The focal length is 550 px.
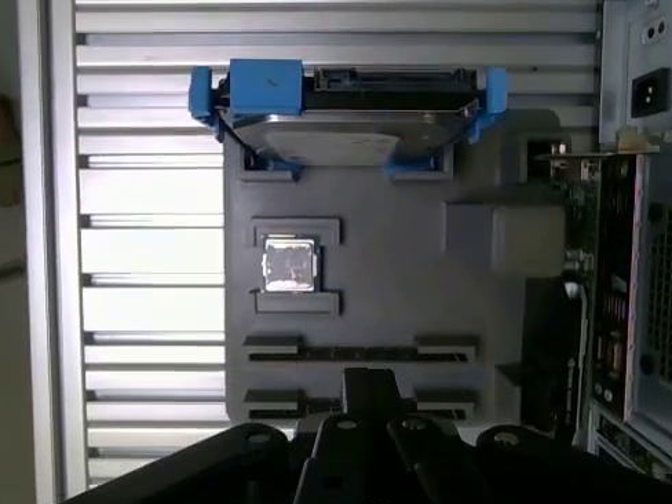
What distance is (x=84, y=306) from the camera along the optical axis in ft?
1.19

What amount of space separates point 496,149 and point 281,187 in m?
0.14

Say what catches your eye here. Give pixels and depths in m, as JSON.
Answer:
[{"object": "dark expansion card", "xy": [576, 316], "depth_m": 0.285}, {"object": "ram", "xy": [343, 350], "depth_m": 0.355}]

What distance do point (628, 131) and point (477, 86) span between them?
0.08m

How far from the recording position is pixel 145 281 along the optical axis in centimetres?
36.1

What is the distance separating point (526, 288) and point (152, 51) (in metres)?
0.28

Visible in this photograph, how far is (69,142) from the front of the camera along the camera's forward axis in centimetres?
35.2

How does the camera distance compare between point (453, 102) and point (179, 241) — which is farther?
point (179, 241)

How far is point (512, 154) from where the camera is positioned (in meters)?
0.32

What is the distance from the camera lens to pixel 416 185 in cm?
34.8

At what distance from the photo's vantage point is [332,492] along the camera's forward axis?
86mm

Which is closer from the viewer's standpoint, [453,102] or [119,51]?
[453,102]

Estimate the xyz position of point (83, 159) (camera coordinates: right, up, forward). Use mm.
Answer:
(-167, 62, 356)

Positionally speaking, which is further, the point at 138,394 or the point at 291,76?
the point at 138,394

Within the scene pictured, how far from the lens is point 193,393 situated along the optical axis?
0.37 m

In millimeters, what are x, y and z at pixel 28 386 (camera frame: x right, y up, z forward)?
(-662, -289, 1162)

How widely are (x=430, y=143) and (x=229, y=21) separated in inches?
6.82

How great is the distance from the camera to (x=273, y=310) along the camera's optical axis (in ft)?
1.14
